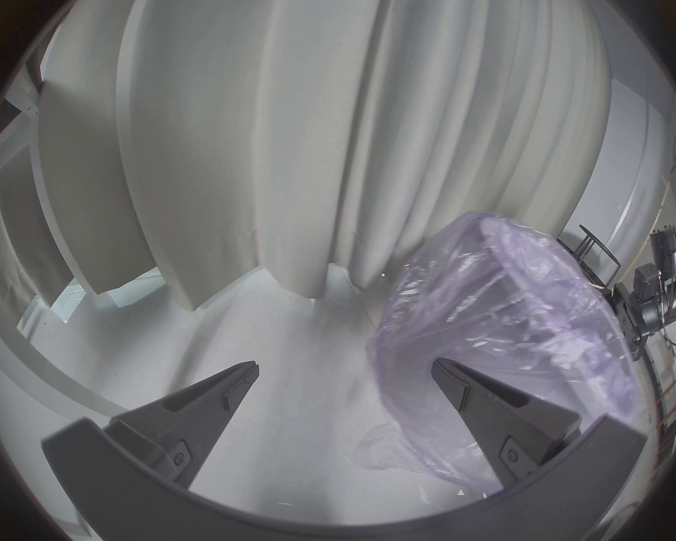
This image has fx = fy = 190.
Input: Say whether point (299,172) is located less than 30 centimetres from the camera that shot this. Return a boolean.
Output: True
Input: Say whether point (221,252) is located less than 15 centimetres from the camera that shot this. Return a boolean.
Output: False
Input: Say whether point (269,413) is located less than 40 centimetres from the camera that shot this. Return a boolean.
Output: True
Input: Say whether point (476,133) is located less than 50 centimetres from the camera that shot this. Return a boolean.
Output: True
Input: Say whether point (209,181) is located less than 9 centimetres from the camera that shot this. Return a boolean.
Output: False
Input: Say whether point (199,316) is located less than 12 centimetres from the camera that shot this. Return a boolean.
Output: False
